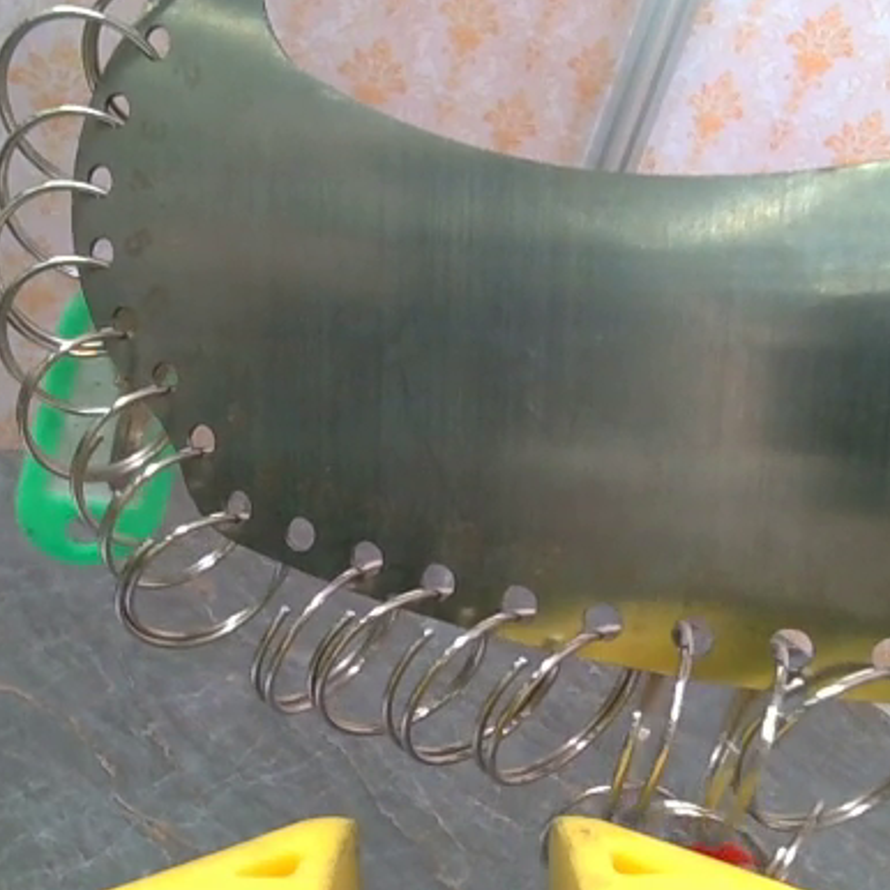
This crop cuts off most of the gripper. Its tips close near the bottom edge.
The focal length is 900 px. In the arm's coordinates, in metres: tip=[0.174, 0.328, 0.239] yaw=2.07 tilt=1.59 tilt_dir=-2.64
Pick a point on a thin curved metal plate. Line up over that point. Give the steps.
Thin curved metal plate: pixel (632, 365)
Spot straight below the gripper: below the picture
Gap right in the picture ~ 0.003 m
Gap up in the picture ~ 0.021 m
Picture right, in the arm's axes = (cos(yaw), sin(yaw)) = (cos(2.07), sin(2.07)) = (-0.479, 0.878)
Picture up, in the arm's axes = (-sin(yaw), cos(yaw)) = (-0.878, -0.479)
Move = gap right * picture right + gap up * picture up = 0.003 * (-0.479, 0.878) + 0.021 * (-0.878, -0.479) = (-0.020, -0.007) m
Target = tip + move = (0.174, 0.328) + (-0.020, -0.007) = (0.154, 0.321) m
Length of the move = sqrt((-0.020)**2 + (-0.007)**2) = 0.021 m
Lined up to begin with (within 0.02 m)? 0.021 >= 0.02, so no
